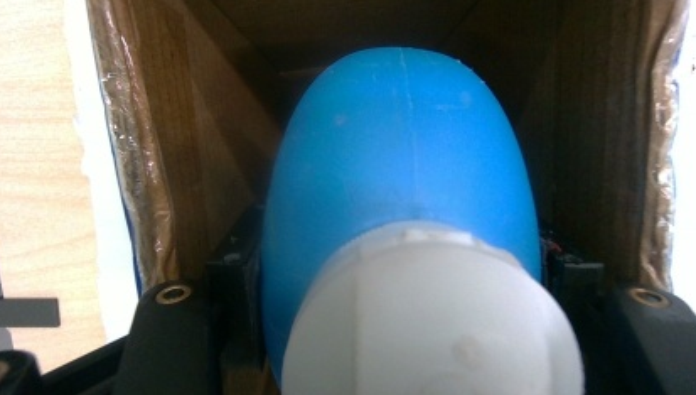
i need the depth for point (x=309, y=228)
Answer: 75mm.
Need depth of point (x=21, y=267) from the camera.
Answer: 256mm.
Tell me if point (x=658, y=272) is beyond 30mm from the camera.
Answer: Yes.
